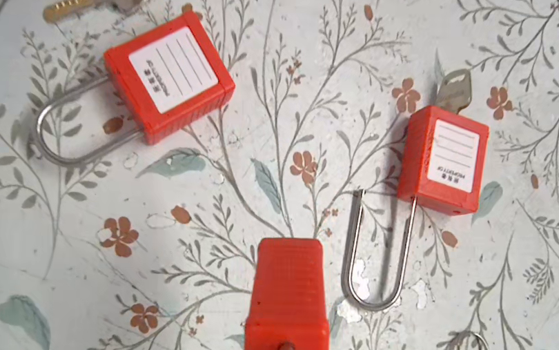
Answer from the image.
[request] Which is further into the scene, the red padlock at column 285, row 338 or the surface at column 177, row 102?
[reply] The surface at column 177, row 102.
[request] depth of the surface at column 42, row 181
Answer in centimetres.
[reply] 20.4 centimetres.
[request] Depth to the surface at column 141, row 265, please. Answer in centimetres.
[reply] 20.9 centimetres.
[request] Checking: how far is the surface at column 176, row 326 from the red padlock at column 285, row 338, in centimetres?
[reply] 11.5 centimetres.
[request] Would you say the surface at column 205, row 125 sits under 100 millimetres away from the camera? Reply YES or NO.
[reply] NO.
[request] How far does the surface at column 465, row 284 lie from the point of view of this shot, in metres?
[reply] 0.255 metres.
